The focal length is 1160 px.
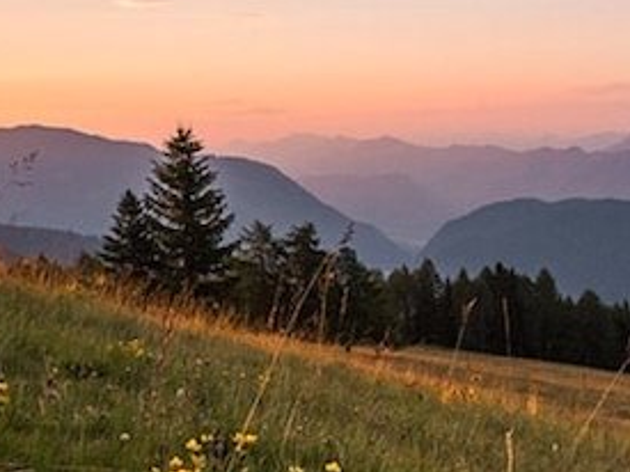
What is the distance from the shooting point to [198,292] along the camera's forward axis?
179ft

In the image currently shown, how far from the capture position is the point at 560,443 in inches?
451

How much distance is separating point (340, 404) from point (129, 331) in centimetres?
278

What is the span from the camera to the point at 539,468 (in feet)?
25.4

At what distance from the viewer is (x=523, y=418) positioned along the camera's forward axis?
12551 mm

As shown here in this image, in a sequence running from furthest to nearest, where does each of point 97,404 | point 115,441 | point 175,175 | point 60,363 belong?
point 175,175 > point 60,363 > point 97,404 > point 115,441

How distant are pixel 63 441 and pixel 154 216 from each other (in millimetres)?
55529

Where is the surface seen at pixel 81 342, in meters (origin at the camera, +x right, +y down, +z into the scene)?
(-1.57, 0.74, 8.14)

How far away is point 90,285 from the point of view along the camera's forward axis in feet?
52.8

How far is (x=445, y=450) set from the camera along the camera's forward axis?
7569 millimetres

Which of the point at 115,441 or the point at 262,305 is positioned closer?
the point at 115,441

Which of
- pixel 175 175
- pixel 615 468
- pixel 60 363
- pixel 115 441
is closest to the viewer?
pixel 115 441

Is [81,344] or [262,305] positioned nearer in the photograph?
[81,344]

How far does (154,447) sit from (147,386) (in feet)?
6.55

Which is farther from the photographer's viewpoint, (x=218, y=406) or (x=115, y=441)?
(x=218, y=406)

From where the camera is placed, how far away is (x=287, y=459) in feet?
16.6

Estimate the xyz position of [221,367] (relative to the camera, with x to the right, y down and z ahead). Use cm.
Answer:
(-72, 105, 933)

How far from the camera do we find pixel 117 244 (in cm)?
5928

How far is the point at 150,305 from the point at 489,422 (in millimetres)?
5361

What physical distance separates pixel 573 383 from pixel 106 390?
42.0 metres

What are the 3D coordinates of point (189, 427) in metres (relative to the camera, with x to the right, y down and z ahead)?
(-0.57, 0.88, 5.39)

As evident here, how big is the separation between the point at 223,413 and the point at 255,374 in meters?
3.44

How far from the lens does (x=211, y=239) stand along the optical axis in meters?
58.6
